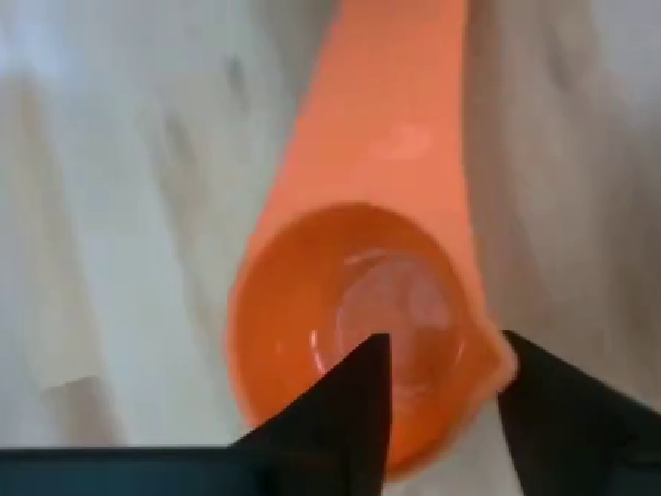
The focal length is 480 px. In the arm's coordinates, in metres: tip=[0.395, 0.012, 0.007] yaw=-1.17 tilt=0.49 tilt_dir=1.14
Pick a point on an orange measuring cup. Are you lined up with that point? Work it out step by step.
Orange measuring cup: at (359, 270)
Spot straight below the gripper: (440, 353)
Gap right in the picture ≈ -0.019 m
Gap up in the picture ≈ 0.020 m
Picture right, in the arm's axes = (cos(yaw), sin(yaw)) = (cos(-1.17), sin(-1.17)) = (0.390, -0.921)
Picture up, in the arm's axes = (-sin(yaw), cos(yaw)) = (0.921, 0.390)
Move = gap right × picture right + gap up × picture up = -0.019 × (0.390, -0.921) + 0.020 × (0.921, 0.390) = (0.011, 0.025) m
Goal = tip + move = (0.395, 0.012) + (0.011, 0.025) = (0.406, 0.037) m
Distance to move = √(0.011² + 0.025²) = 0.027 m
Lined up (within 0.02 m)? 0.027 ≥ 0.02, so no
